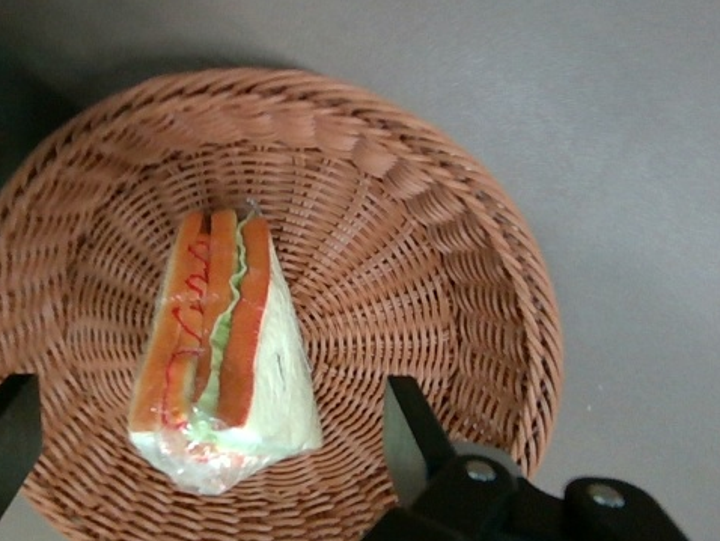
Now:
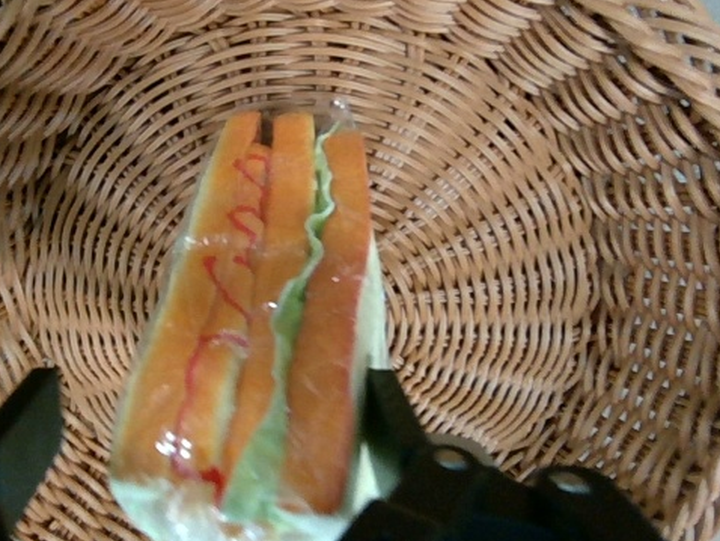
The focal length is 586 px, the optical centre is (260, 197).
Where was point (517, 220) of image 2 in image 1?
[385, 262]
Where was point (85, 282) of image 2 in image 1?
[106, 334]
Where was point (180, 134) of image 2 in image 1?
[156, 230]
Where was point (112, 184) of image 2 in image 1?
[116, 266]
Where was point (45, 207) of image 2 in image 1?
[75, 286]
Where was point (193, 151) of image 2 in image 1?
[166, 240]
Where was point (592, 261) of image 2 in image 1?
[446, 283]
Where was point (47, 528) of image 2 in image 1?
[97, 513]
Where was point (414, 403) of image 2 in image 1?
[343, 395]
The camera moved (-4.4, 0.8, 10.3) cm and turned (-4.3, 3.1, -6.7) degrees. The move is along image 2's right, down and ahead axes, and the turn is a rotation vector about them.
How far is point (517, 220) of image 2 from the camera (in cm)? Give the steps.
In image 1: (385, 262)
Lens distortion: small
Corrected for the turn = (385, 262) rotated by (4.3, -3.1, 6.7) degrees = (346, 229)
Shift in x = 346 - 517 = -171 px
Pixels from centre = 346 - 260 = 86 px
Depth = (focal length · move right - pixels from centre · move ahead) / shift = (586 · (-4.4) - 86 · 10.3) / (-171) = (-2578.4 - 885.8) / (-171) = -3464.2 / (-171) = 20.3 cm
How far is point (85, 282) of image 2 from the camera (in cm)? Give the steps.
In image 1: (106, 334)
Lens distortion: small
Corrected for the turn = (106, 334) rotated by (4.3, -3.1, 6.7) degrees = (61, 270)
Shift in x = 61 - 85 = -24 px
Pixels from centre = 61 - 260 = -199 px
Depth = (focal length · move right - pixels from centre · move ahead) / shift = (586 · (-4.4) - (-199) · 10.3) / (-24) = (-2578.4 - (-2049.7)) / (-24) = -528.7 / (-24) = 22.0 cm
